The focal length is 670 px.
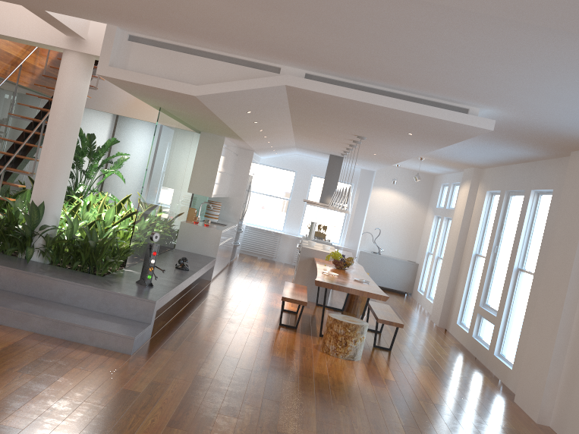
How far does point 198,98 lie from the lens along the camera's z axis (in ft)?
19.3

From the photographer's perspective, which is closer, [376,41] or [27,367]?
[376,41]

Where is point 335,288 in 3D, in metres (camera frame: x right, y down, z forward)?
(0.54, 0.84, 7.89)

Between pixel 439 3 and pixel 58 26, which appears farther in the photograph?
pixel 58 26

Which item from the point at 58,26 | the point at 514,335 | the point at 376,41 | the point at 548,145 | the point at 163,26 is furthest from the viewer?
the point at 514,335

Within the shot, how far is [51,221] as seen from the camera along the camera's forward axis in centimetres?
700

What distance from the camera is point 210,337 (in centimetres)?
698

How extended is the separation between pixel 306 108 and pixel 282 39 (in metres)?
2.10

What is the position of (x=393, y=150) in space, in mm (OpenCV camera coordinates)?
(1453, -929, 9398)

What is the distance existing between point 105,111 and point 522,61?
27.8ft

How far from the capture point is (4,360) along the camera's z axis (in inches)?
193

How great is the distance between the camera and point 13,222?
22.9 feet

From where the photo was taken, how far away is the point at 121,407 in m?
4.50

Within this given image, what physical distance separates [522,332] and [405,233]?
7423 millimetres

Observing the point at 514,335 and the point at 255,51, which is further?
the point at 514,335

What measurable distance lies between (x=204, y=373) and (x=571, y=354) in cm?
343

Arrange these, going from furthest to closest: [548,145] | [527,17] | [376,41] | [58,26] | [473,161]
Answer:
[473,161]
[548,145]
[58,26]
[376,41]
[527,17]

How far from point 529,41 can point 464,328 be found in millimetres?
7329

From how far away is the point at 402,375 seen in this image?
23.6 ft

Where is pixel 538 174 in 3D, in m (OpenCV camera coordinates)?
(3.08, -0.53, 8.35)

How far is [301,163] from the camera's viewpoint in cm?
1564

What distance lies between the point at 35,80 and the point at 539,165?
276 inches

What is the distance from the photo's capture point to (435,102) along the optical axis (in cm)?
585
